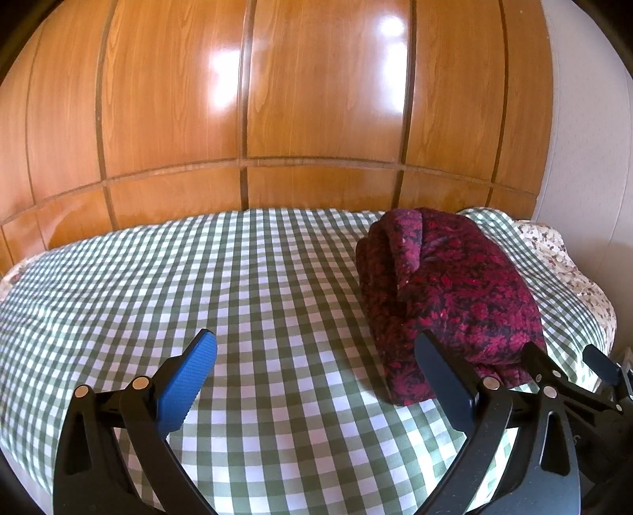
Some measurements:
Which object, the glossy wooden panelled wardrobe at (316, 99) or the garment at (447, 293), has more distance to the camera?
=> The glossy wooden panelled wardrobe.
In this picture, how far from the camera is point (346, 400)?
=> 8.3 in.
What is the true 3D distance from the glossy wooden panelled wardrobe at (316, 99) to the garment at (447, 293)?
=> 18.4 in.
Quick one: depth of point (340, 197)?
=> 22.9 in.
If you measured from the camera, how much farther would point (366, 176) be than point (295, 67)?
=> 7.1 in.
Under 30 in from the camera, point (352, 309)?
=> Yes.
